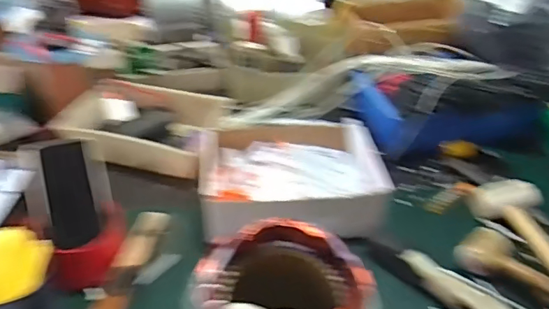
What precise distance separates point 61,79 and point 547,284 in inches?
32.72

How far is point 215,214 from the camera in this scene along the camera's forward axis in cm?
62.6

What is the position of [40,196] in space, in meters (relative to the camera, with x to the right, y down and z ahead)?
(-0.293, 0.052, 0.622)

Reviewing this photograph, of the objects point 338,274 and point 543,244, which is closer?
point 338,274

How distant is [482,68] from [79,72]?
28.13 inches

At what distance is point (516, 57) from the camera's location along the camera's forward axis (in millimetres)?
876

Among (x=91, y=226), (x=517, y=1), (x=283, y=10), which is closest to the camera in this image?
(x=91, y=226)

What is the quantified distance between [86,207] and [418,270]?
16.54 inches

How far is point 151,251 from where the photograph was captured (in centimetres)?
63.4

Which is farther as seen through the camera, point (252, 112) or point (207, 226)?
point (252, 112)

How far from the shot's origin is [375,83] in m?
0.892

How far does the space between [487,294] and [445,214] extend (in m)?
0.182

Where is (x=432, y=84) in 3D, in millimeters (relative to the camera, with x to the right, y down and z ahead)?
(260, -115, 820)

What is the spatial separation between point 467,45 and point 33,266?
2.765ft

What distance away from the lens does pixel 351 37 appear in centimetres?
102.1

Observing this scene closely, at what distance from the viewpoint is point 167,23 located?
1144 millimetres

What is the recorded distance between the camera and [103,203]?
63.4 cm

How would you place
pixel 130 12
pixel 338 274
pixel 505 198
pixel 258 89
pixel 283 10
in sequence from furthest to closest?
pixel 130 12 > pixel 283 10 > pixel 258 89 > pixel 505 198 > pixel 338 274

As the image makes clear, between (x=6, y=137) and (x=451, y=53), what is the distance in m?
0.800

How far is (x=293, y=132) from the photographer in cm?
84.0

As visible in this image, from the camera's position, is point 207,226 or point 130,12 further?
point 130,12

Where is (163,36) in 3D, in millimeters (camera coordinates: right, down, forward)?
(-257, -274, 1156)

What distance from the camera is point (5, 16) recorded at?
3.301 feet
